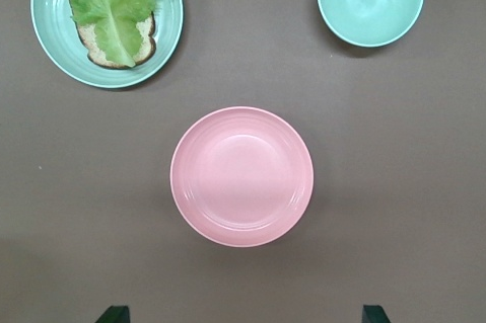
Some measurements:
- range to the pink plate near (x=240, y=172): 57.1 cm.
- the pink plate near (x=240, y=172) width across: 19.8 cm.
